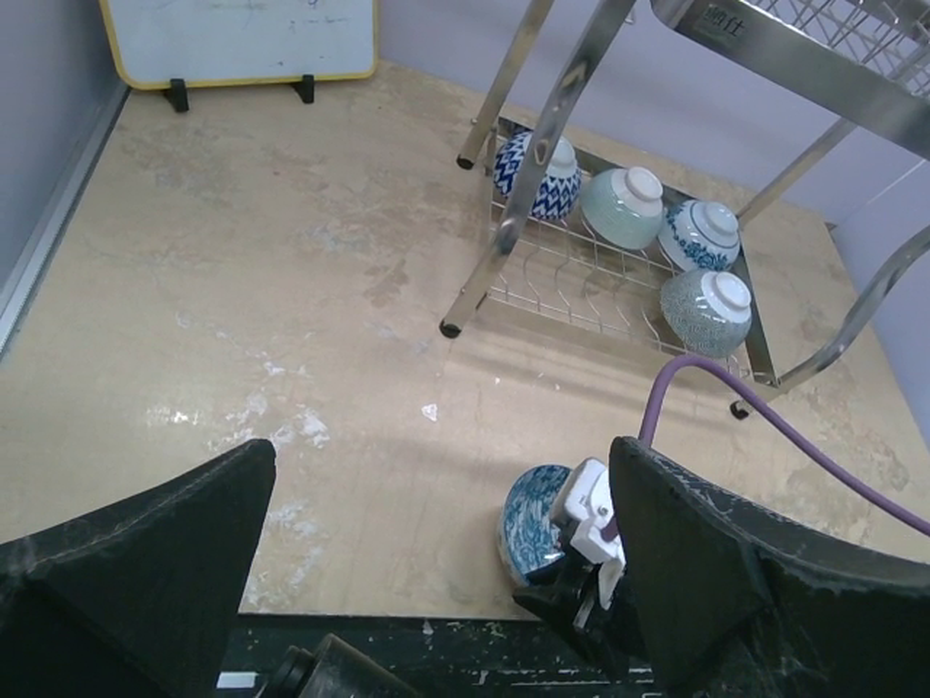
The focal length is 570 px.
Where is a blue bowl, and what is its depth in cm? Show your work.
Position in the image: (528, 537)
Edges: (526, 585), (537, 467)
Apparent span = √((537 − 526)² + (585 − 467)²) = 119 px
Real span ≈ 9.8 cm
Depth = focal length × real span ÷ apparent span = 570 × 9.8 ÷ 119 = 46.9 cm
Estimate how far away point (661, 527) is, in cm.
10.6
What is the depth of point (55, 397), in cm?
42.4
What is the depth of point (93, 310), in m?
0.466
